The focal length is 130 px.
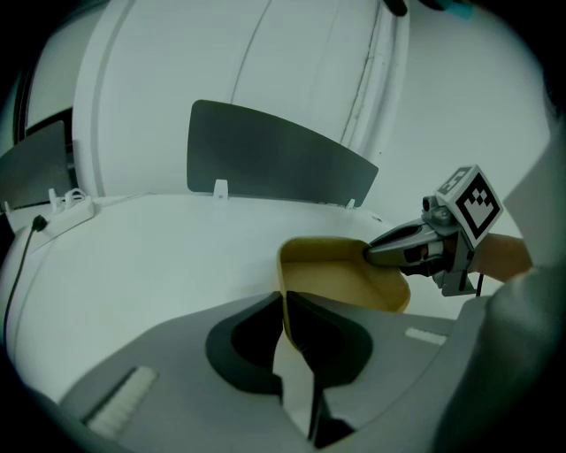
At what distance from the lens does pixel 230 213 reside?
324mm

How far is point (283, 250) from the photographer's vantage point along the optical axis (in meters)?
0.144

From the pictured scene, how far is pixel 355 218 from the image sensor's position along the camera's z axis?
0.576 meters

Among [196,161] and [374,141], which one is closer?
[196,161]

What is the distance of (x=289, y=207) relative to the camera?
18.00 inches

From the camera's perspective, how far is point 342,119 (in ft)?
1.624

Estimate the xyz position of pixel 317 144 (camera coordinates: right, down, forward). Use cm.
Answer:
(11.6, -26.5, 39.0)

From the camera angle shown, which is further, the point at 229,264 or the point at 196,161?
the point at 196,161

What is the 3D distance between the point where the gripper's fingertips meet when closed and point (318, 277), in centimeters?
6.4

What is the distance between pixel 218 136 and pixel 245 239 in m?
0.263

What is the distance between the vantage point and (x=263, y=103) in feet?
1.176

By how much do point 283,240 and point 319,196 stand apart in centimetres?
32.1

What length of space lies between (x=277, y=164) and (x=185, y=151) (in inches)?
11.83

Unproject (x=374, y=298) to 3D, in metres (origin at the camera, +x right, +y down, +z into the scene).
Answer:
(0.132, 0.105, 0.155)

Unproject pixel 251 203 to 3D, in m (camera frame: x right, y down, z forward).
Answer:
(-0.095, -0.066, 0.400)

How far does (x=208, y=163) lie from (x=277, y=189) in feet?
0.741

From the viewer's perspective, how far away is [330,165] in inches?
18.08

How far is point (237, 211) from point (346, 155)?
1.481ft

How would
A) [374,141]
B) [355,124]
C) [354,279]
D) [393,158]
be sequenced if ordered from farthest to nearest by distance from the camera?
[393,158] → [374,141] → [355,124] → [354,279]

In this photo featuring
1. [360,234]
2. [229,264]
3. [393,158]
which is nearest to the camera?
[229,264]

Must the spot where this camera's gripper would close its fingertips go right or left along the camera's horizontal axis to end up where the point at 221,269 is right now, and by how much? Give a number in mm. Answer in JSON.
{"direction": "left", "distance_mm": 101}

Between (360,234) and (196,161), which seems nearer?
(196,161)

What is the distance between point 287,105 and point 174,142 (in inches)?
15.95

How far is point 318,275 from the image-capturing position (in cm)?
16.1

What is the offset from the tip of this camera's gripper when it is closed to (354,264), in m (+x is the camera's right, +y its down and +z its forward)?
(0.103, 0.007, 0.079)

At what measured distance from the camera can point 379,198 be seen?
2.479 feet

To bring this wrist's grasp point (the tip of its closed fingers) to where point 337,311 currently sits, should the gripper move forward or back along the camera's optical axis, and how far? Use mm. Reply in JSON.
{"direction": "back", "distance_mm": 43}
